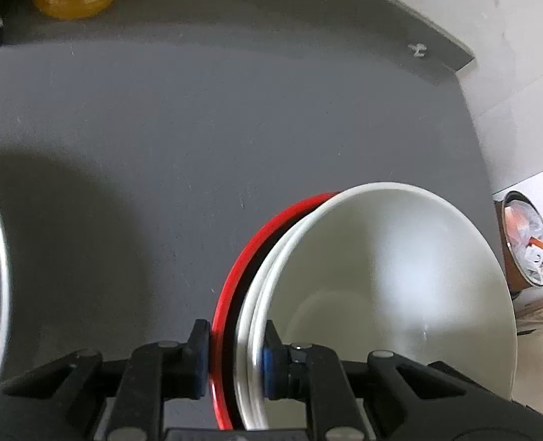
Along the camera's viewing axis, the point at (x=231, y=65) is 0.32 meters out.
The camera is separated from the point at (x=385, y=46) by 0.46 meters.
Looking through the camera, the point at (x=337, y=175) is about 0.33 meters away.
The scene depth at the point at (x=306, y=131) is 0.34 meters.
In terms of distance to the camera, between the point at (x=218, y=188) and the point at (x=516, y=144) the larger belongs to the point at (x=516, y=144).
